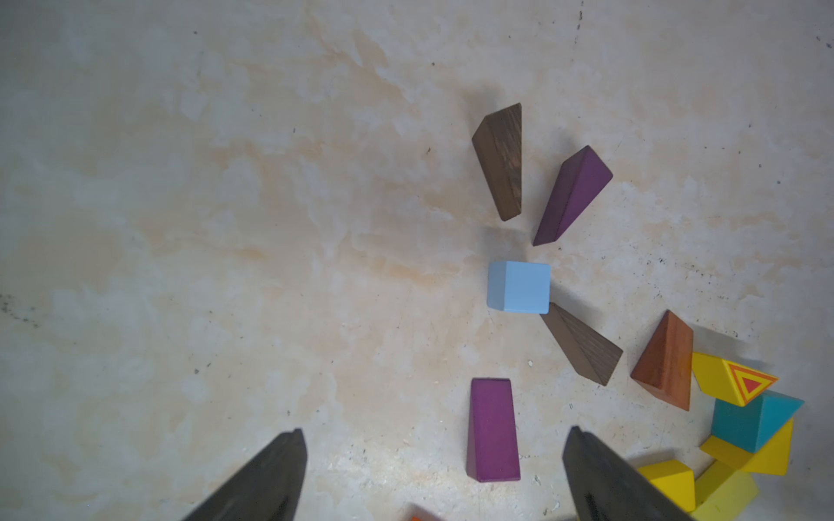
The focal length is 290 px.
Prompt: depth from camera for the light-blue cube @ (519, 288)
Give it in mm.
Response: 179

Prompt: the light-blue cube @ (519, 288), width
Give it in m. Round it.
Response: 0.04

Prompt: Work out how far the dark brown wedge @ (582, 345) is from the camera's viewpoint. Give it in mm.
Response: 186

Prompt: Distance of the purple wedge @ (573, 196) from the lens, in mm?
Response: 185

